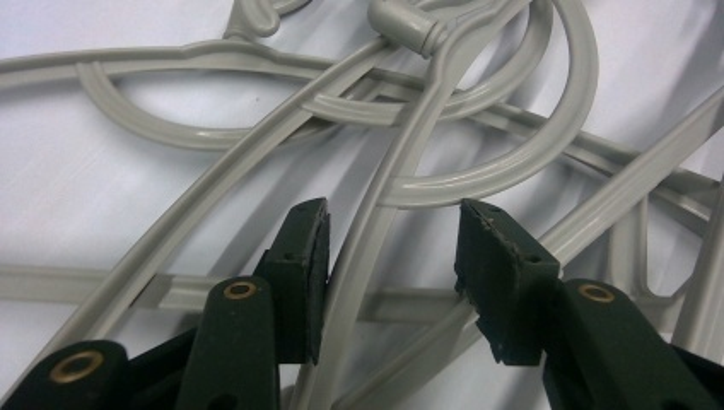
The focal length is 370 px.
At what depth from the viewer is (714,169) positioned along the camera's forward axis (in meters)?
0.15

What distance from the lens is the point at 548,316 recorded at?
0.07 metres

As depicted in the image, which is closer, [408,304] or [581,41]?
[408,304]

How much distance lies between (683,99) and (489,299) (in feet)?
0.50

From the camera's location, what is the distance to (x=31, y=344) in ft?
0.42

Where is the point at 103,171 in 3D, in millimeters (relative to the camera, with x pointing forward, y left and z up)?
(148, 104, 14)

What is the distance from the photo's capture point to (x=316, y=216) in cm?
9.3

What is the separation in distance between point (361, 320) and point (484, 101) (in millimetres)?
96

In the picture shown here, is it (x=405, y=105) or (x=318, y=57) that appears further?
(x=318, y=57)

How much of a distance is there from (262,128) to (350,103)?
3.4 cm

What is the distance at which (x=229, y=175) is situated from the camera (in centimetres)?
13.0

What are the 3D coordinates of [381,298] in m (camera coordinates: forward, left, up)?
(0.104, -0.005, -0.026)

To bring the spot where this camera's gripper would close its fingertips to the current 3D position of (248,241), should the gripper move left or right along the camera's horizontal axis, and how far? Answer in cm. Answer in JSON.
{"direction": "left", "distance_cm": 5.2}

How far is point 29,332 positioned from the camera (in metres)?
0.13

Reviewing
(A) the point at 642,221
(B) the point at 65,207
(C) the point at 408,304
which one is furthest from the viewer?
(B) the point at 65,207

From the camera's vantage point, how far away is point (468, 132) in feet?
0.51

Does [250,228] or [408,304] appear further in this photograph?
[250,228]

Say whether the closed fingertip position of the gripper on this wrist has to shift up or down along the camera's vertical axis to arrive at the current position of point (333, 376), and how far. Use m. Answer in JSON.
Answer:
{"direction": "down", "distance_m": 0.034}

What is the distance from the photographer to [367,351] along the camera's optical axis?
0.13 m

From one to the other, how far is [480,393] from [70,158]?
7.12 inches

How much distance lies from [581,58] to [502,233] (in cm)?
9.1

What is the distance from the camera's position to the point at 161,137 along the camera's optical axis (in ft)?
0.45

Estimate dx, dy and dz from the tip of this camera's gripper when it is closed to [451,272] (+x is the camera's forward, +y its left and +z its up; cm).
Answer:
(2.3, -2.3, -1.7)

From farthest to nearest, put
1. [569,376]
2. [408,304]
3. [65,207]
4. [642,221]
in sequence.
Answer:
1. [65,207]
2. [642,221]
3. [408,304]
4. [569,376]

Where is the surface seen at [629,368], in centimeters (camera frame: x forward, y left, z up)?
(5.1, -3.7, -2.2)

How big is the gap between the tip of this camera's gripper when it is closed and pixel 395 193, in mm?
11
